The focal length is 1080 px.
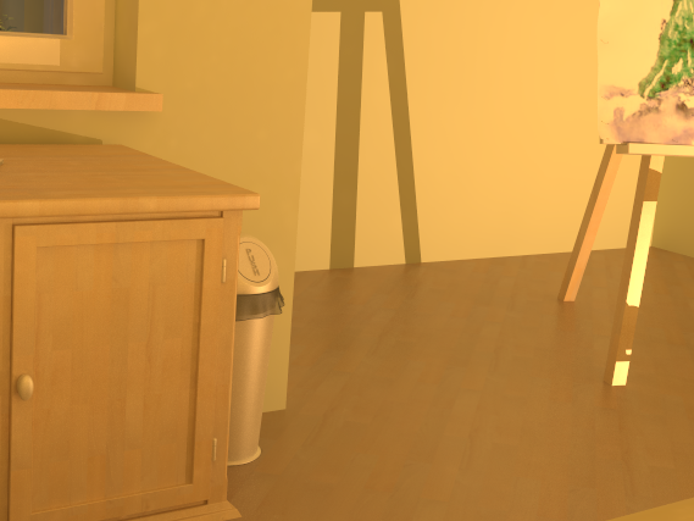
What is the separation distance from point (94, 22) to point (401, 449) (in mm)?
1277

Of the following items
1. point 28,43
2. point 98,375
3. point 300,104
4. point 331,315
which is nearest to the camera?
point 98,375

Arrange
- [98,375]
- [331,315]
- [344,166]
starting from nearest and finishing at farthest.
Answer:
[98,375], [331,315], [344,166]

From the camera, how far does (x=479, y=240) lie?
504 centimetres

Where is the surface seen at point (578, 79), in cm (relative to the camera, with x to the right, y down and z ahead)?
(111, -87, 515)

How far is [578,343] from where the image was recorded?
377 cm

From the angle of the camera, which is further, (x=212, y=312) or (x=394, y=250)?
(x=394, y=250)

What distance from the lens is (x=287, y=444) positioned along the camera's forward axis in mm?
2687

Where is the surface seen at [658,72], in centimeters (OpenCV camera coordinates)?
(95, -57, 328)

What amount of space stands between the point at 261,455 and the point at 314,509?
0.99 ft

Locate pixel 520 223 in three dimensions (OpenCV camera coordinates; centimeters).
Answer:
(83, -18, 515)

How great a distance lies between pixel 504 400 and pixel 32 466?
5.33ft

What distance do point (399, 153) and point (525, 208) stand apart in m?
0.81

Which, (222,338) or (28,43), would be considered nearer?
(222,338)

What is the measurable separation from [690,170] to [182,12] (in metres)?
3.61

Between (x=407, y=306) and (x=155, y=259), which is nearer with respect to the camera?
(x=155, y=259)

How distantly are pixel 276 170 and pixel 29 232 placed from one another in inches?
42.7

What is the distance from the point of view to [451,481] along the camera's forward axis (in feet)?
8.34

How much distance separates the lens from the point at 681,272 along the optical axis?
5072 millimetres

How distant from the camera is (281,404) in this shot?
9.57ft

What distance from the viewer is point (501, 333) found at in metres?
3.82

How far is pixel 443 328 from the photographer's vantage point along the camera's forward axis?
3823 millimetres

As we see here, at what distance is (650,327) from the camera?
4.05 metres
